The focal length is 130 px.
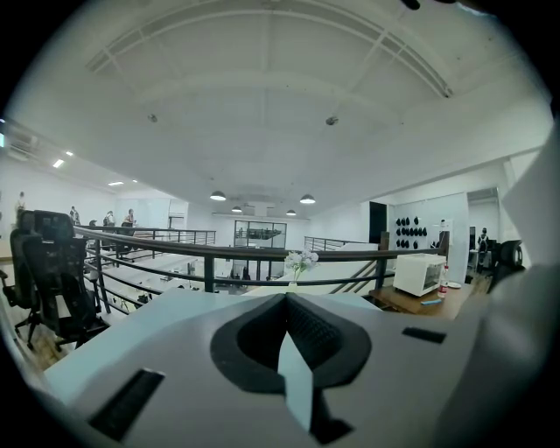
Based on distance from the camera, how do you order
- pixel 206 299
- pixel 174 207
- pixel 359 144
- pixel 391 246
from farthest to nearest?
pixel 174 207, pixel 391 246, pixel 359 144, pixel 206 299

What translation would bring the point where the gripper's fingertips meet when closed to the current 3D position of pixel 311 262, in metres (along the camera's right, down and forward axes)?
(0.133, 0.120, 0.500)

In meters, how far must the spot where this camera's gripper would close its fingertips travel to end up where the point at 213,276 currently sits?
0.884

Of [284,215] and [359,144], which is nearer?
[359,144]

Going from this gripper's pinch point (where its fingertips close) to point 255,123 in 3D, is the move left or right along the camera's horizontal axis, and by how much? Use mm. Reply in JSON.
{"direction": "left", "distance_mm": 557}

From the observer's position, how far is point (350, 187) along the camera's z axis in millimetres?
3362

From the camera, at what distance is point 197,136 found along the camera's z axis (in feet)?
8.217

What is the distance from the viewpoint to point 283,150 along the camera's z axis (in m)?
3.182

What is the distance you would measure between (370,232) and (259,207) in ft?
15.012

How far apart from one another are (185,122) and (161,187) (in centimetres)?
220.5

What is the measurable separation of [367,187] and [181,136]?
4.671 m

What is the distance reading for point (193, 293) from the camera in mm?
649

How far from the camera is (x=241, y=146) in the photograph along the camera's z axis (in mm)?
3051

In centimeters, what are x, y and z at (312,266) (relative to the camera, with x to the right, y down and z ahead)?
(15.1, 19.6, 61.4)

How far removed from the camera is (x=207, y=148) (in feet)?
9.707

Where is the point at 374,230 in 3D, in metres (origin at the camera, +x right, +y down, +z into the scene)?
(2.849, 0.145, 3.595)

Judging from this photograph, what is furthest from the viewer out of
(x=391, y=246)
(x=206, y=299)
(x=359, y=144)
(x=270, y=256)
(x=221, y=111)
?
(x=391, y=246)

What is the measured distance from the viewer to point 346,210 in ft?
14.354

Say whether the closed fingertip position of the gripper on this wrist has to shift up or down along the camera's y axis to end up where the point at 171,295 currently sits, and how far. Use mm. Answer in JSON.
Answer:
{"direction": "down", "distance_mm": 341}

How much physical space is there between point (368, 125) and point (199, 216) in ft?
22.434

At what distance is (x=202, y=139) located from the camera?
8.665 ft

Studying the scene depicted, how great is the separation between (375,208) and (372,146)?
6.453ft

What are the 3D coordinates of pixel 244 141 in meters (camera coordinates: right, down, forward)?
(-0.913, -2.096, 2.886)

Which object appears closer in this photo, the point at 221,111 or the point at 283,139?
the point at 221,111

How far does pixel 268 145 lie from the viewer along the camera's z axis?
304.0 centimetres

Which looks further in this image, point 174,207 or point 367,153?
point 174,207

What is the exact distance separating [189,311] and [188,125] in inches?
138.92
